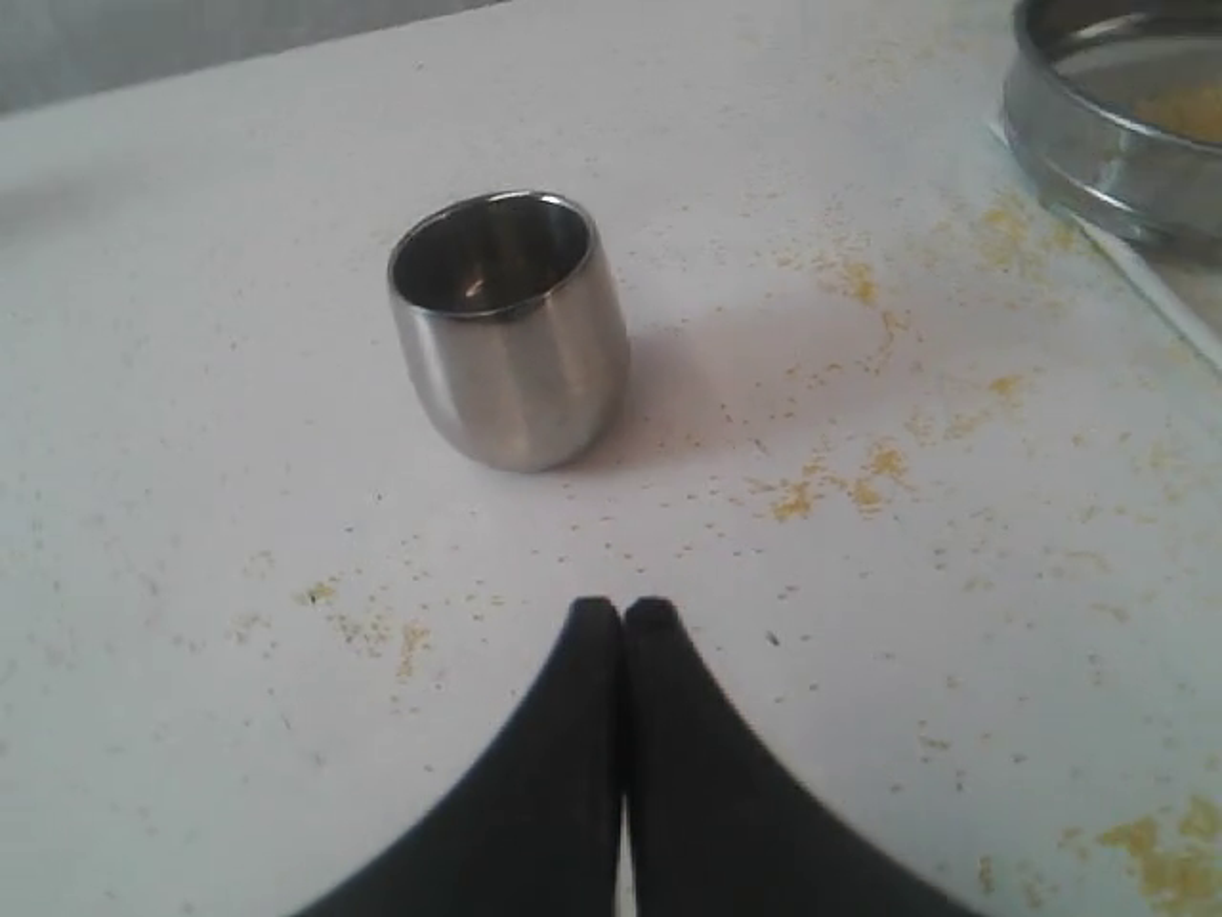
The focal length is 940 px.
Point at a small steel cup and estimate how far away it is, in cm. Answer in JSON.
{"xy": [512, 327], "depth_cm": 27.4}
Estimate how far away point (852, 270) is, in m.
0.383
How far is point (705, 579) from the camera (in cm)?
28.2
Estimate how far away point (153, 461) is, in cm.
36.4
